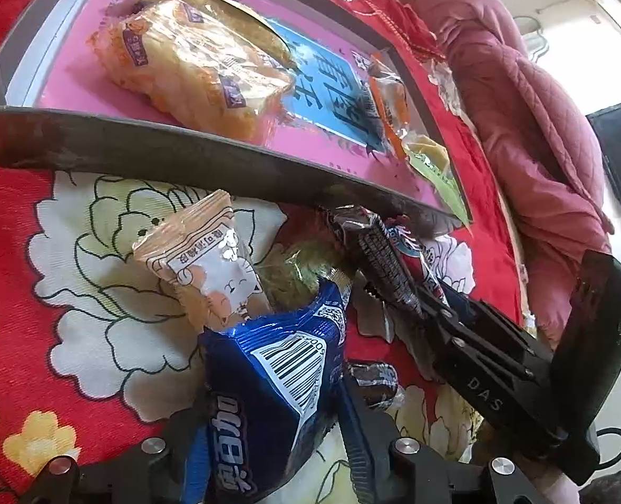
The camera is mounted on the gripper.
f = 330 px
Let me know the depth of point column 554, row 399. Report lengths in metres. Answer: 0.125
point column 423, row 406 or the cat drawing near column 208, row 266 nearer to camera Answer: cat drawing near column 208, row 266
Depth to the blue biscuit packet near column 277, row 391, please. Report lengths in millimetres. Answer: 75
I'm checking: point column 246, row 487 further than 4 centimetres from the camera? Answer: Yes.
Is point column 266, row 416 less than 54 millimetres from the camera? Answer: No.
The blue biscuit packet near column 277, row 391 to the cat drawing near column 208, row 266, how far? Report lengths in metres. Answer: 0.042
